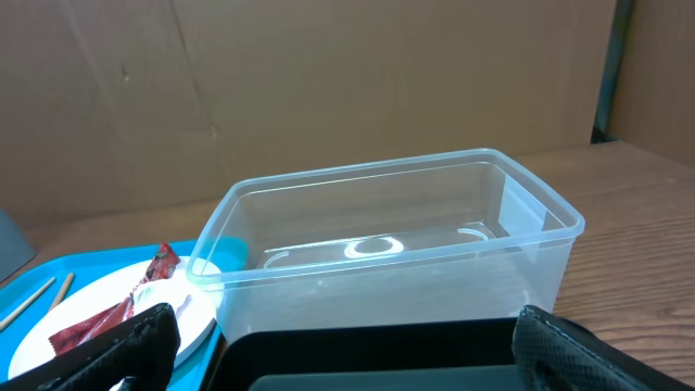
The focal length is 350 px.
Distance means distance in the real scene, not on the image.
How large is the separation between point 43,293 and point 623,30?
0.895 meters

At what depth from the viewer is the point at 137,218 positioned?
1.944 ft

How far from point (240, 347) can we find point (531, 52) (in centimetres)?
56.3

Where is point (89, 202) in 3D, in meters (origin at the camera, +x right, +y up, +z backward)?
(-0.447, -0.015, -0.613)

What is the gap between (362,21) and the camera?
507 millimetres

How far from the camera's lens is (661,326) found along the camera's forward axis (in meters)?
0.269

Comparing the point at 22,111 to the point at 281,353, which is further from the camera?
the point at 22,111

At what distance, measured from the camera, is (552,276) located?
25.8 cm

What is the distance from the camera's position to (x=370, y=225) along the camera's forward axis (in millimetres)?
424

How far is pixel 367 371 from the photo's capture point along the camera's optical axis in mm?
263

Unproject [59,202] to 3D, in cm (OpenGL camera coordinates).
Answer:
(-49.9, -1.5, -61.0)

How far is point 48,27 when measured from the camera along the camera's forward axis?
491mm

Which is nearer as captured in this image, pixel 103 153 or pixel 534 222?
pixel 534 222

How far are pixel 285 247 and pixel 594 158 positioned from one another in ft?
1.620

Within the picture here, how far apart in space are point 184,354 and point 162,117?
393mm

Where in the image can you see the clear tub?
[391, 261]

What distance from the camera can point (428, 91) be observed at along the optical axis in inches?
21.85

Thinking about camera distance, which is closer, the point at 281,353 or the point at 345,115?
the point at 281,353
